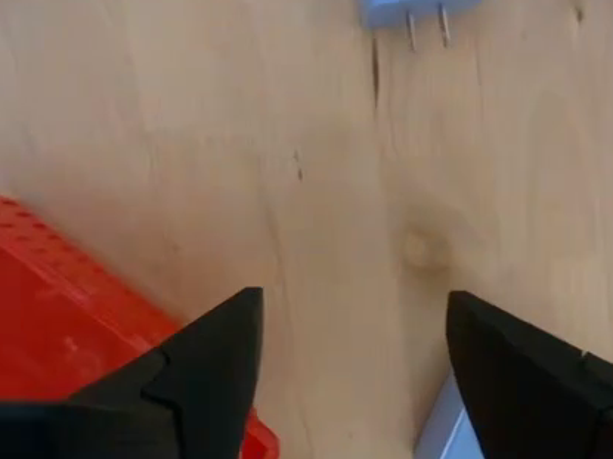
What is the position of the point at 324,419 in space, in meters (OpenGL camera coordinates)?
(0.008, -0.085, -0.213)

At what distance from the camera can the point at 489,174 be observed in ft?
0.668

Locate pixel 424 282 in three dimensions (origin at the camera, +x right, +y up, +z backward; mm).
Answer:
(51, -23, -208)

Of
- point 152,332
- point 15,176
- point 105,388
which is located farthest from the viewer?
point 15,176

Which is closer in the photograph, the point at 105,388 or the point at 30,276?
the point at 105,388

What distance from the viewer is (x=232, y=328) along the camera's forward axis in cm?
8.2

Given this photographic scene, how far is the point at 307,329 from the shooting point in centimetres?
20.8

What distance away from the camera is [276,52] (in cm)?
19.5

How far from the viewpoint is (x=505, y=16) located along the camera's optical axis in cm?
19.7

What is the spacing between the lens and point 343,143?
200 millimetres

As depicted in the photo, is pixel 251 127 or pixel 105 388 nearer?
pixel 105 388

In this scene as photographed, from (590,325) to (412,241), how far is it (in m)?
0.090

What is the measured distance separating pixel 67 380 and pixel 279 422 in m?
0.094

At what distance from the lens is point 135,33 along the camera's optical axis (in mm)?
193

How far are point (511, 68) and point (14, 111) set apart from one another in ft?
0.679

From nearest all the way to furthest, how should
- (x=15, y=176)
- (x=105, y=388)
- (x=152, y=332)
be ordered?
(x=105, y=388) < (x=152, y=332) < (x=15, y=176)

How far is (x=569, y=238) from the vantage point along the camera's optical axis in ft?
0.681

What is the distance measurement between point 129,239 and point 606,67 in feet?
0.705

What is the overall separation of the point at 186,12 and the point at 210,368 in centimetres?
16.8

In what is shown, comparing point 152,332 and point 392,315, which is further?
point 392,315

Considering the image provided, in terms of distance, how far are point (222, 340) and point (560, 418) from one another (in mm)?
50

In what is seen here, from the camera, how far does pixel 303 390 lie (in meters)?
0.211

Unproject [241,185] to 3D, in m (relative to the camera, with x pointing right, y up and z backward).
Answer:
(-0.027, 0.019, -0.201)
